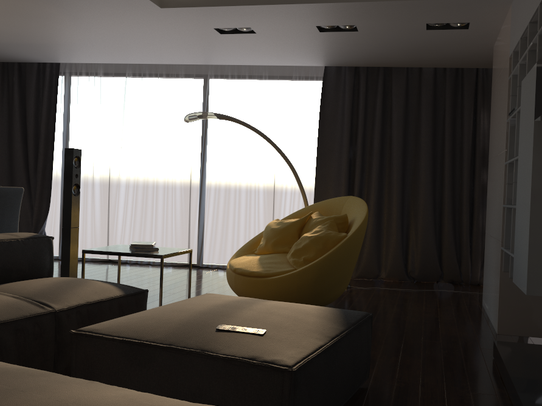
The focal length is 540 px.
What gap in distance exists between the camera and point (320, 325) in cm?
243

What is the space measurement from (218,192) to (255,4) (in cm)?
305

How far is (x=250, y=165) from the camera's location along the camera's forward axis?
22.5ft

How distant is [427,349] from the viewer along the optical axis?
3482mm

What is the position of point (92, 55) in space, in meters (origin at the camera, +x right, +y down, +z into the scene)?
(-2.04, -1.70, 6.38)

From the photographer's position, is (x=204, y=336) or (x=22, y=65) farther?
(x=22, y=65)

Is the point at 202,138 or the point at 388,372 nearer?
the point at 388,372

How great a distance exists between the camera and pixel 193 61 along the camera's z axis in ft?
20.8

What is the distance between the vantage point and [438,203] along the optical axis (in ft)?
20.3

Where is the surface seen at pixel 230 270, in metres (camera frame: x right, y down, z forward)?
(-0.35, 0.58, 4.71)

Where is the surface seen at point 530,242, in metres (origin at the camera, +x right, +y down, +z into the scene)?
(1.42, 0.22, 2.81)

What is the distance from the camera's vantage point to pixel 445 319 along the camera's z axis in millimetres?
4352

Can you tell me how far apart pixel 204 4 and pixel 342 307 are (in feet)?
9.31

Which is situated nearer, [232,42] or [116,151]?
[232,42]

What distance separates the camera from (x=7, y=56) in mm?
6716

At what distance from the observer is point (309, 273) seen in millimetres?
3998

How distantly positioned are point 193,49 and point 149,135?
1.69 meters

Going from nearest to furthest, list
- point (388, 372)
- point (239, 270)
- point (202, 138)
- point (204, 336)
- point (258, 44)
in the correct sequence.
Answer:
1. point (204, 336)
2. point (388, 372)
3. point (239, 270)
4. point (258, 44)
5. point (202, 138)

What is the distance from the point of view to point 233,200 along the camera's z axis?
6.96 metres

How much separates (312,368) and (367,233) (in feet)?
14.2

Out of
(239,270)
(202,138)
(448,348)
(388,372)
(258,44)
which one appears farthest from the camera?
(202,138)

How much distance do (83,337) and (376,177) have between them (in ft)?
14.6

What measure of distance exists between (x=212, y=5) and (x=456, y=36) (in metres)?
2.18
